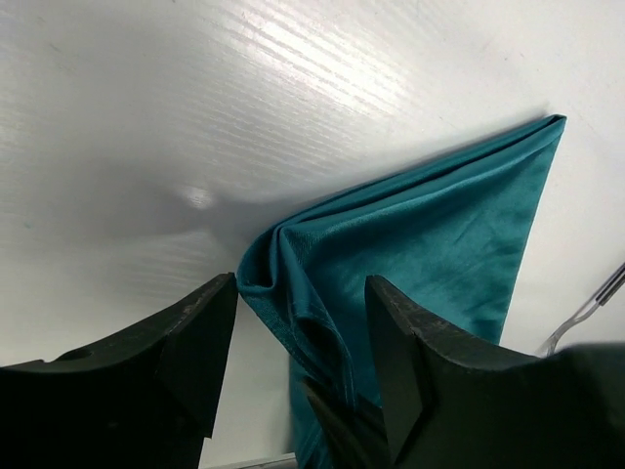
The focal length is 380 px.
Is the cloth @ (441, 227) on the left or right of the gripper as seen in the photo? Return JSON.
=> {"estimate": "right"}
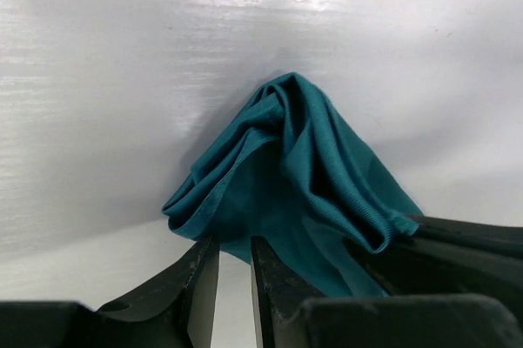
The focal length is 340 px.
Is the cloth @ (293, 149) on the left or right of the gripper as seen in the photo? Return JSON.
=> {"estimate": "right"}
